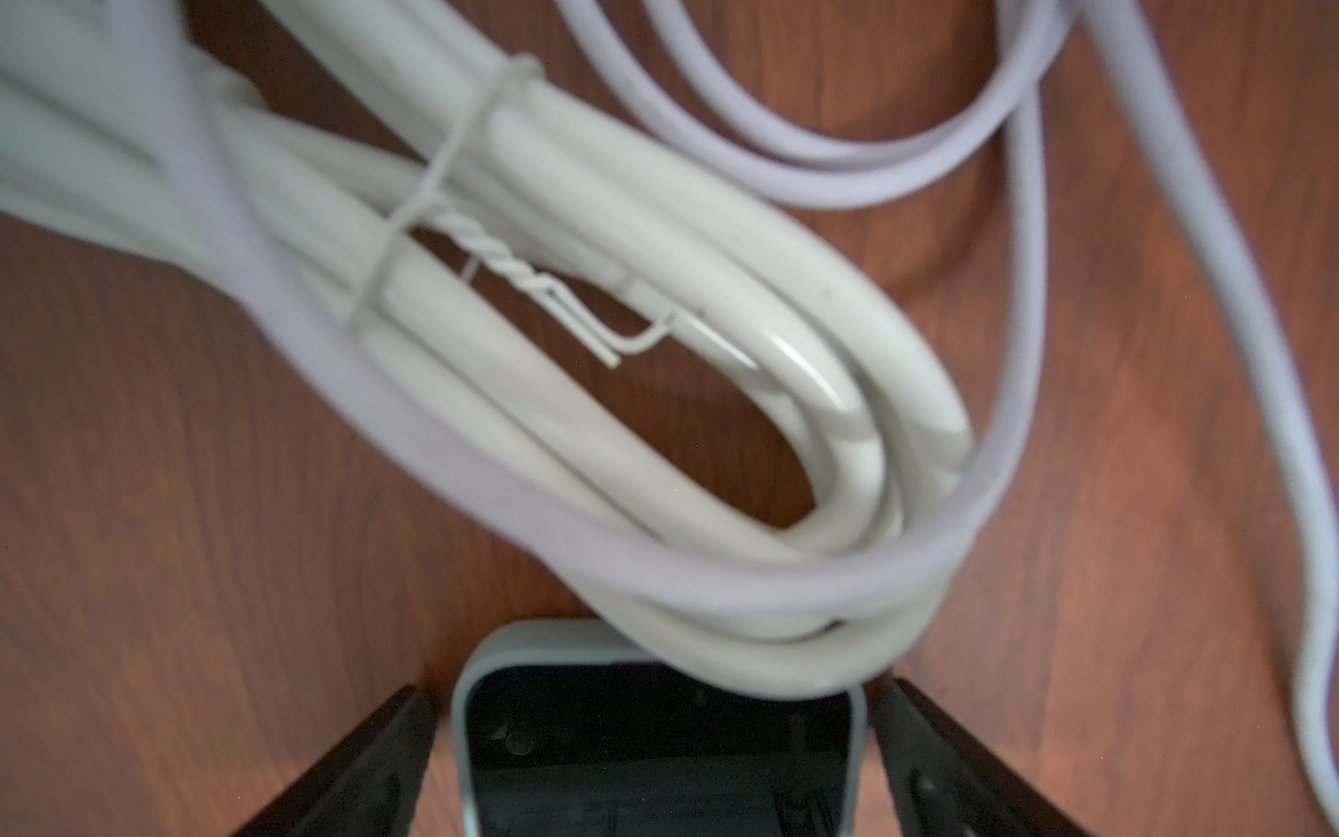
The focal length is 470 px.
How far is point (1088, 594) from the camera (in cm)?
9.1
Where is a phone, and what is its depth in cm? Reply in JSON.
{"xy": [602, 745], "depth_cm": 8.9}
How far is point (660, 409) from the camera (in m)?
0.081
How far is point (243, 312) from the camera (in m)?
0.078
